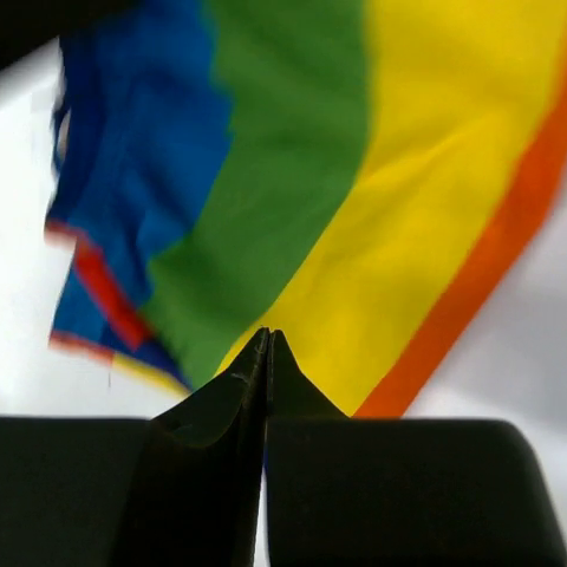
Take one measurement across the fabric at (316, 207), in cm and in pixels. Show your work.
Physical span: about 23.9 cm
Edges: (51, 207), (549, 207)
Span in pixels = 549 - 51 = 498 px
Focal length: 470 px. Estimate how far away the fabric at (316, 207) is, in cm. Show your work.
Depth = focal length * physical span / span in pixels = 470 * 23.9 / 498 = 22.6 cm
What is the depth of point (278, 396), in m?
0.090
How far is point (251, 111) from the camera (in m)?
0.217
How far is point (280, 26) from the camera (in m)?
0.198
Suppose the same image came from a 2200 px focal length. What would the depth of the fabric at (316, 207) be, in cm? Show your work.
Depth = focal length * physical span / span in pixels = 2200 * 23.9 / 498 = 105.6 cm
